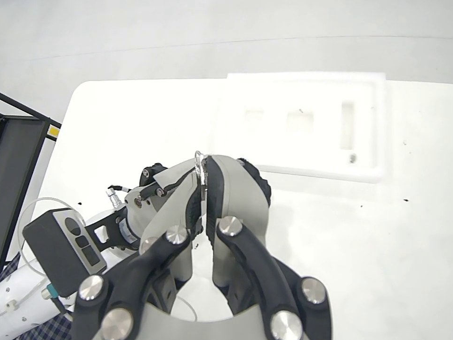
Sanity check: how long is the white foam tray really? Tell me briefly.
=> Measured along its longest side, the white foam tray is about 0.317 m.
